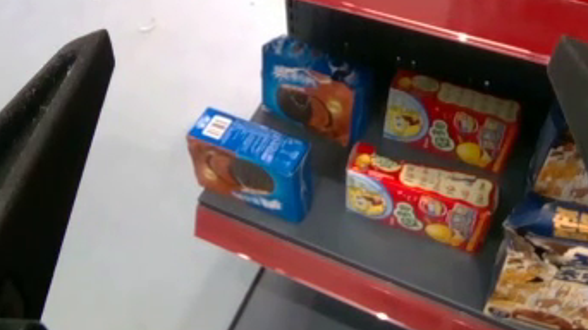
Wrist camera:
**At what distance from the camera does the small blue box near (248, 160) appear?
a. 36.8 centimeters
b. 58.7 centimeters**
b. 58.7 centimeters

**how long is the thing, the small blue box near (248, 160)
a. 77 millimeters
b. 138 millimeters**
b. 138 millimeters

